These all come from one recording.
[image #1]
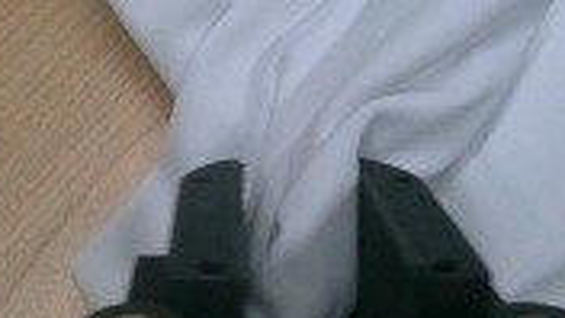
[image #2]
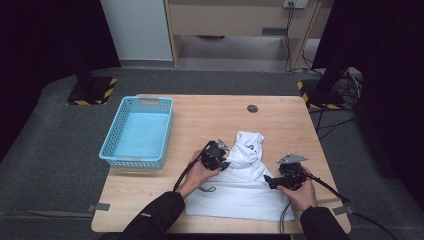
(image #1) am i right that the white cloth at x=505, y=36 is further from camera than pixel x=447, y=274 yes
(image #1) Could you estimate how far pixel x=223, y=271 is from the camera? 7.7 centimeters
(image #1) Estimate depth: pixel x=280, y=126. 10.6 centimeters
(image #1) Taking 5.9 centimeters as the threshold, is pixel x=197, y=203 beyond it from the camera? yes
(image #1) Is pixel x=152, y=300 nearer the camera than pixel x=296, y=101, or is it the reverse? pixel x=152, y=300
